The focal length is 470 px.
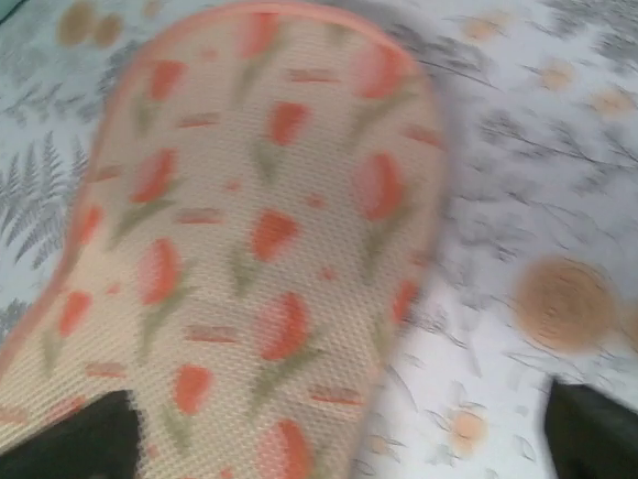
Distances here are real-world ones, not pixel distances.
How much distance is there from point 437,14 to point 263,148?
0.395 feet

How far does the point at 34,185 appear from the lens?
1.168 feet

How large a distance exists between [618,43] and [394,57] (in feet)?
0.329

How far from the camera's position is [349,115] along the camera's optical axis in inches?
8.36

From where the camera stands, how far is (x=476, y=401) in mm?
198

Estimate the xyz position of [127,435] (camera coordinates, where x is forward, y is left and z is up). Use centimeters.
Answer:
(9.1, 3.7, -3.8)

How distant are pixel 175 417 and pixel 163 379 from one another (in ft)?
0.054

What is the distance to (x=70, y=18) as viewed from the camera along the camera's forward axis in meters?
0.382

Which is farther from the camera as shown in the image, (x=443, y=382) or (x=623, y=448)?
(x=443, y=382)

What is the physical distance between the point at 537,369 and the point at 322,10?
0.619ft

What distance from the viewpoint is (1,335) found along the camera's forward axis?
13.23 inches

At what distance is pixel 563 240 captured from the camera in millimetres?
197

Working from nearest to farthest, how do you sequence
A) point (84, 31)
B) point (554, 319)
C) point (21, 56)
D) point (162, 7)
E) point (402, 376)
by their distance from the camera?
point (554, 319) < point (402, 376) < point (162, 7) < point (84, 31) < point (21, 56)

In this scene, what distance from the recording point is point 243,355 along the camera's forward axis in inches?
7.55

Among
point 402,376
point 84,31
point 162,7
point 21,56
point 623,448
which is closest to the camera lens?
point 623,448

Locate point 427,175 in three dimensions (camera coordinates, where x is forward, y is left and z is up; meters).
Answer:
(0.207, -0.048, 0.028)

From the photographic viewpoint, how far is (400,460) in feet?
0.675

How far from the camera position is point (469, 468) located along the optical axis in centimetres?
19.4

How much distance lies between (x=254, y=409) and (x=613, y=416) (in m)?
0.139

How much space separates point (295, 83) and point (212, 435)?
15.7 cm

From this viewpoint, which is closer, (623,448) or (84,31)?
(623,448)

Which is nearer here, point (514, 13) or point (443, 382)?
point (443, 382)

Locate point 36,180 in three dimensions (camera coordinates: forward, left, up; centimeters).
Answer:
(35.7, 20.7, 4.4)
